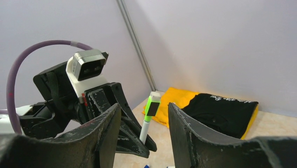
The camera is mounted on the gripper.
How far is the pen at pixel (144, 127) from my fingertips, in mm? 65mm.
